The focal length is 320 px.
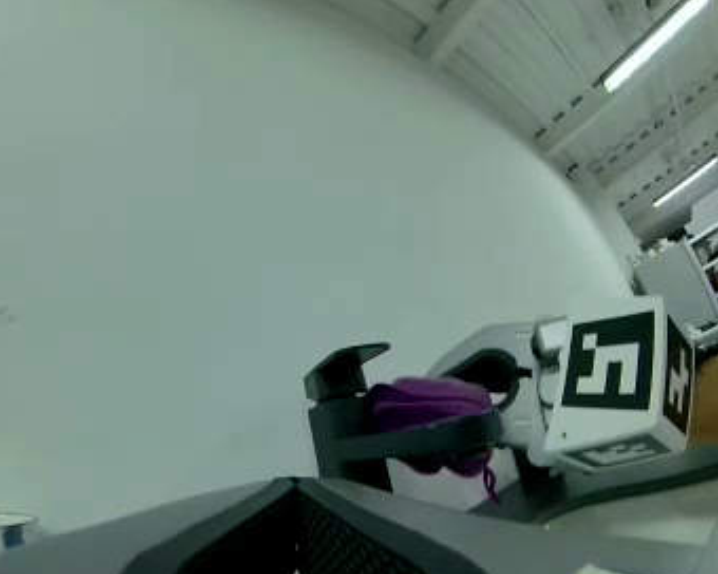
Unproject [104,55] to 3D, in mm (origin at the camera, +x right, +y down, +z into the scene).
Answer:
(-397, -409, 373)

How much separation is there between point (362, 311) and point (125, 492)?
0.314m

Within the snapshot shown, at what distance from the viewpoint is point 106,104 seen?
0.327 m

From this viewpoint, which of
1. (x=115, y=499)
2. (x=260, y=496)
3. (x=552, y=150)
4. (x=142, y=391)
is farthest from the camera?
(x=552, y=150)

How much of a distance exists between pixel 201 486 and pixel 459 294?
1.620 feet

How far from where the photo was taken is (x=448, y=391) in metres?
0.221

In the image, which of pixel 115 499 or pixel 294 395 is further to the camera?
pixel 294 395

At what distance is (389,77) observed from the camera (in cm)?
116.4

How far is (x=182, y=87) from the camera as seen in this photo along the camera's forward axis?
1.426ft

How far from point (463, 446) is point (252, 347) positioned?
20.8cm

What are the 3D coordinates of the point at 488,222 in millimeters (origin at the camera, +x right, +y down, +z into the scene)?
(351, -176, 859)

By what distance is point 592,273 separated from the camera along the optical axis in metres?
1.552

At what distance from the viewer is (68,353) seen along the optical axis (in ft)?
0.599

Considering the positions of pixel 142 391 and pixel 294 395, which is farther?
pixel 294 395

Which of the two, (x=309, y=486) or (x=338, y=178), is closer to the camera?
(x=309, y=486)

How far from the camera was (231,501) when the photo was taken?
78 millimetres

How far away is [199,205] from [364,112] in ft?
1.954

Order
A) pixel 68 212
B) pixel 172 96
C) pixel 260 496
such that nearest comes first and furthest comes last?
pixel 260 496, pixel 68 212, pixel 172 96

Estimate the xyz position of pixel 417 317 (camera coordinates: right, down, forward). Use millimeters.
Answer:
(83, 43, 458)

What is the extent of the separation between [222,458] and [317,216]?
334 mm

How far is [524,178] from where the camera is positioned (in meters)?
1.596

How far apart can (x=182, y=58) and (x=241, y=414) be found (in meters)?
0.642

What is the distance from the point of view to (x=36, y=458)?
13.2cm
